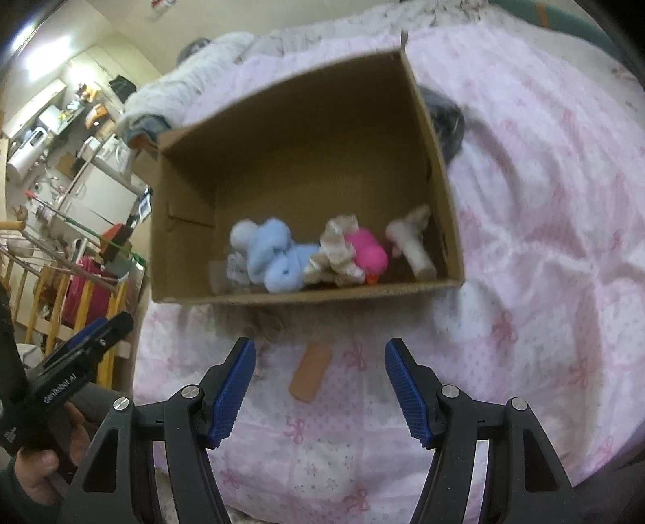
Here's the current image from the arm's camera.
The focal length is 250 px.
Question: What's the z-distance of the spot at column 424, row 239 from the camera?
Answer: 21.4 cm

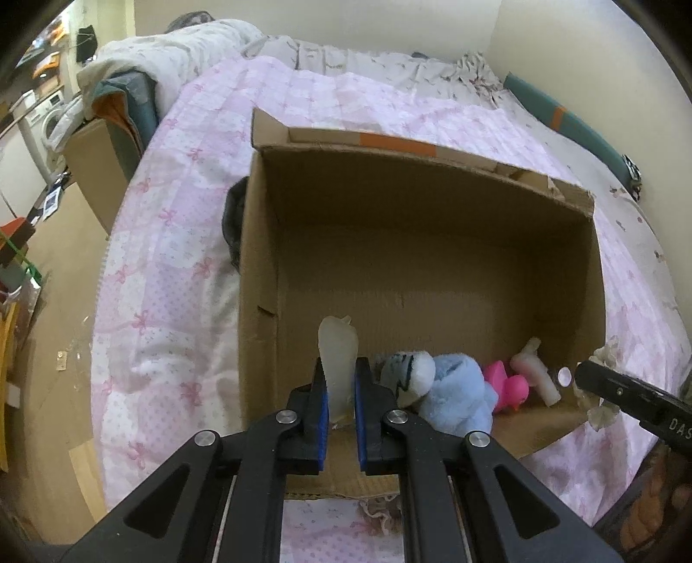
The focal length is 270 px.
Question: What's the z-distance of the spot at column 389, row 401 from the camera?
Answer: 8.6 cm

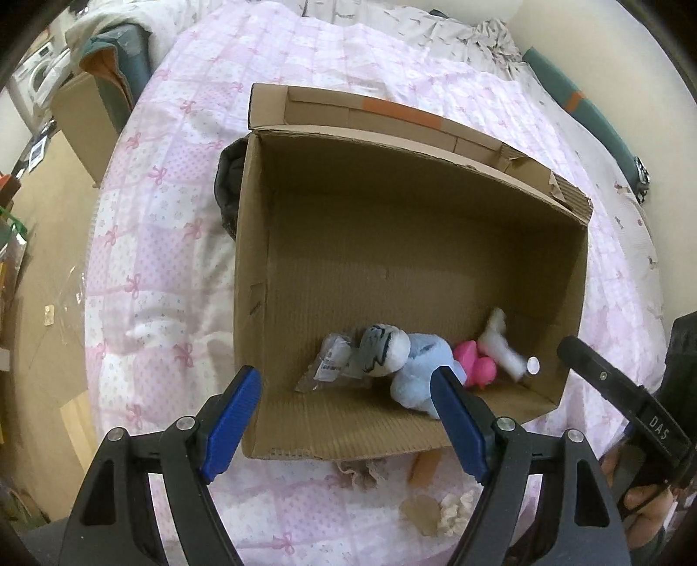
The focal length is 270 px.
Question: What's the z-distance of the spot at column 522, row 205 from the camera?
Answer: 17.1 cm

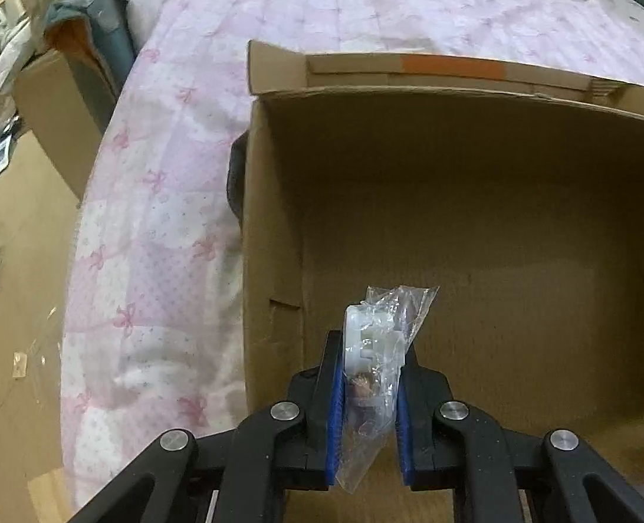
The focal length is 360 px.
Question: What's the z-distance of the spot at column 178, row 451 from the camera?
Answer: 6.3 cm

